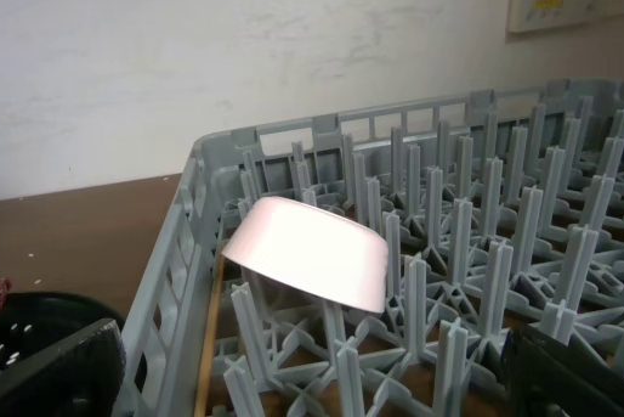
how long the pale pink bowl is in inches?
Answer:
3.9 inches
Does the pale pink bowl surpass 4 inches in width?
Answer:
no
